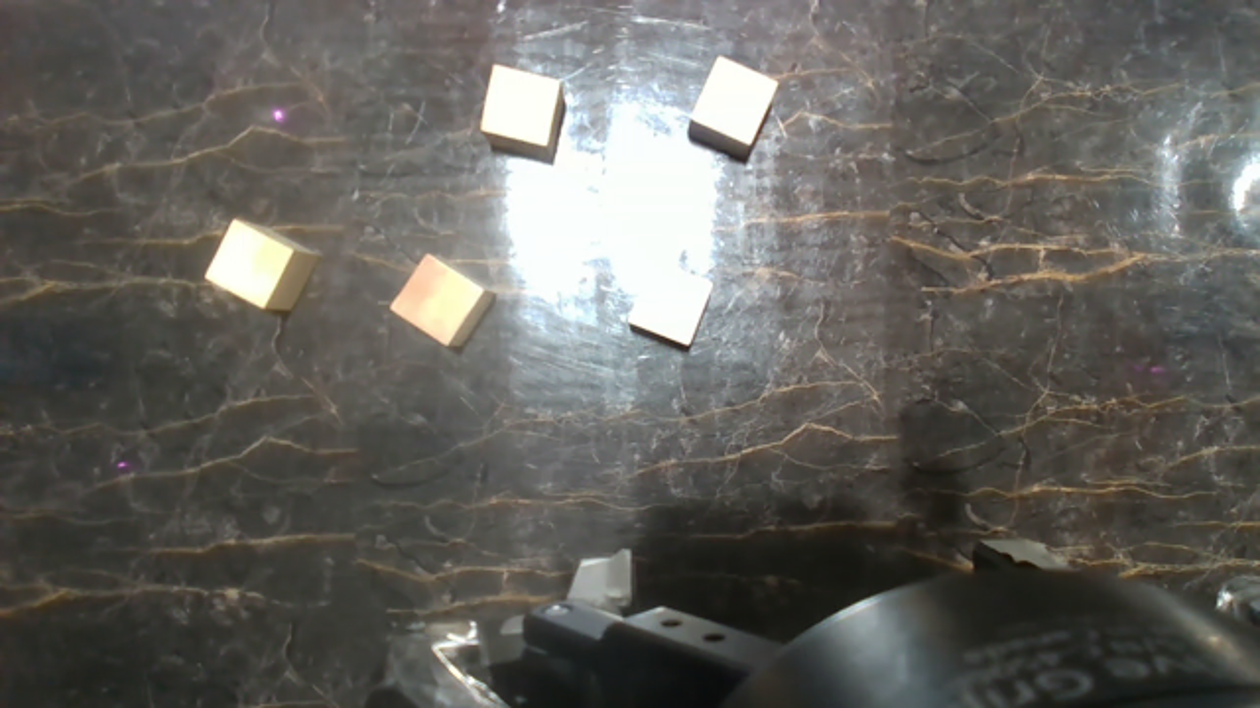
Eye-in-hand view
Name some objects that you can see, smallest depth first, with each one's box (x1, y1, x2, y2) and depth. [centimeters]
1. wooden cube: [689, 57, 778, 159]; 39.2 cm
2. wooden cube: [480, 65, 565, 161]; 39.3 cm
3. wooden cube: [205, 220, 321, 311]; 39.3 cm
4. wooden cube: [628, 271, 713, 348]; 39.4 cm
5. wooden cube: [390, 256, 494, 348]; 39.5 cm

